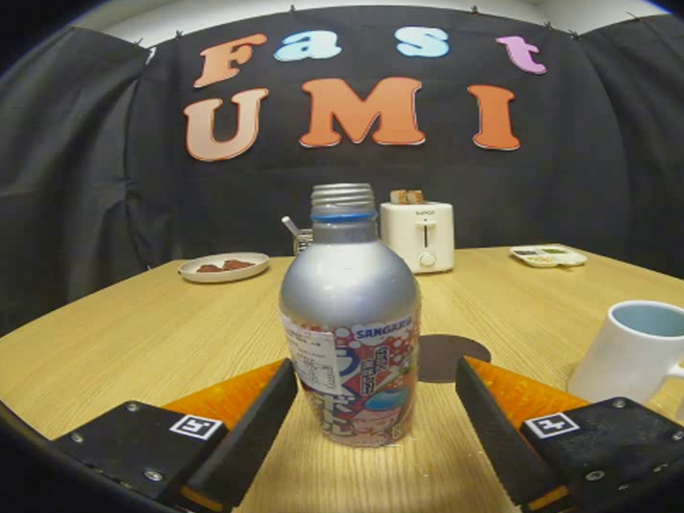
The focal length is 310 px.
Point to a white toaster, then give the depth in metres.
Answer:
[417,234], 0.543 metres

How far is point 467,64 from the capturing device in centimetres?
68.5

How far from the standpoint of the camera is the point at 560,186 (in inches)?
29.12

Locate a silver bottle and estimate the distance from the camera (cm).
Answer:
(350,320), 12.5 cm

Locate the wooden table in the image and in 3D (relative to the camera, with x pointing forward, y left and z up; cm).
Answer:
[130,340], at (32.2, 27.4, -12.1)

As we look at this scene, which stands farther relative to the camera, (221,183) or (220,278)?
(221,183)

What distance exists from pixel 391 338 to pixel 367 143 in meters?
0.77

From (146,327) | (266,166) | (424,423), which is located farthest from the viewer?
(266,166)

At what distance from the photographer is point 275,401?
12.4 cm

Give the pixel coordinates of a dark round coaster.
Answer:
[453,352]

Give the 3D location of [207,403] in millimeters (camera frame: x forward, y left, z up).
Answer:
(103, 55, -66)

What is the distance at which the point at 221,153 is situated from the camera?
2.767 feet

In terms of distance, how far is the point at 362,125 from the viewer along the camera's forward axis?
0.78 metres

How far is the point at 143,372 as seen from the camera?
252mm

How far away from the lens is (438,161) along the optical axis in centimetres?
78.0

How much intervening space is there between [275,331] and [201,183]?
0.72 metres

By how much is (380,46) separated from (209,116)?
56.2cm

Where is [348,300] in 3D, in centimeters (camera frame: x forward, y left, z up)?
(12.5, -0.3, -2.0)

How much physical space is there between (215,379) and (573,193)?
1.00m

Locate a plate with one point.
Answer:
[223,267]

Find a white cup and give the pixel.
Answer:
(637, 351)

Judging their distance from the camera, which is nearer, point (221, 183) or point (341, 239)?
point (341, 239)

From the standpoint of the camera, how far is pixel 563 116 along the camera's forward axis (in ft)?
2.22
